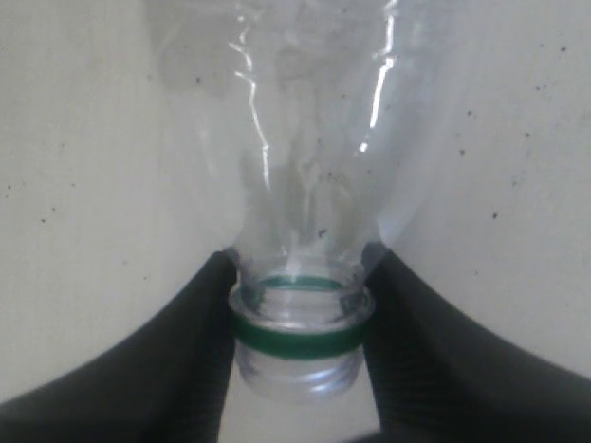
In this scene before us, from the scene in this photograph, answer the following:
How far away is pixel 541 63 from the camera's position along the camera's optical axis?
0.11m

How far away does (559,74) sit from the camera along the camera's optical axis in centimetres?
11.0

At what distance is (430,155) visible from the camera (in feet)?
0.41

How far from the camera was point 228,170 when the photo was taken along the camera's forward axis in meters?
0.15

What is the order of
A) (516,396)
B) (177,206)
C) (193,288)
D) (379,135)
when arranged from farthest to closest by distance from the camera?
(177,206) > (379,135) > (193,288) > (516,396)

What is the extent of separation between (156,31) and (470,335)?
0.12m

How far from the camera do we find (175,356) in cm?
8.0

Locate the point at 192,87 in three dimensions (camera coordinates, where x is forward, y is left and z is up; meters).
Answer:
(0.139, 0.031, 0.040)

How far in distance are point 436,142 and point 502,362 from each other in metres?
0.06

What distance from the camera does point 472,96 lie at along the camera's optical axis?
0.384 feet

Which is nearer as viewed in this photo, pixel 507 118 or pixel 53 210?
pixel 507 118

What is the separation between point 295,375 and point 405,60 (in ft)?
0.28

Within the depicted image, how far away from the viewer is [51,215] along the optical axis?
0.548ft

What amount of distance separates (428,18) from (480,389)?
0.291 ft

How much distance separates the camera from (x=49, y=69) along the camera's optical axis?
153mm

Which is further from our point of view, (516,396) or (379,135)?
(379,135)

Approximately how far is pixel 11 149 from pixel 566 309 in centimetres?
18.2

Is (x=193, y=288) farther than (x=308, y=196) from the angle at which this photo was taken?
No

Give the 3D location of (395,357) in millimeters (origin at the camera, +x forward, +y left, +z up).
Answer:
(102, -21, -29)

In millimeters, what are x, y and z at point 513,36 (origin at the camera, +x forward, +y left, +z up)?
(111, -52, 44)

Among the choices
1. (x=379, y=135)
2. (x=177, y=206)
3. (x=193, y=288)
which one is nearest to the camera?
(x=193, y=288)

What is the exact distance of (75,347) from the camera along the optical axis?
179 mm

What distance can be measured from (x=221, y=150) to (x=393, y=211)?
56 mm
